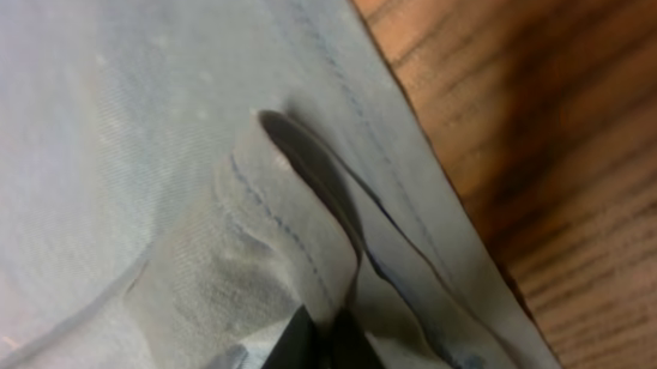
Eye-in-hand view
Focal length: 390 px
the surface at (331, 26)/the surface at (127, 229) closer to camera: surface at (331, 26)
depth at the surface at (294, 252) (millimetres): 92
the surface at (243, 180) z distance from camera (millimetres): 94
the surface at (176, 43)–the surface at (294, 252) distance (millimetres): 57
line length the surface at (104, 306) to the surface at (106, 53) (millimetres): 90
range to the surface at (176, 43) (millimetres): 92
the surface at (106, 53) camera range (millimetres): 101
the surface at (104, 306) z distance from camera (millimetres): 138
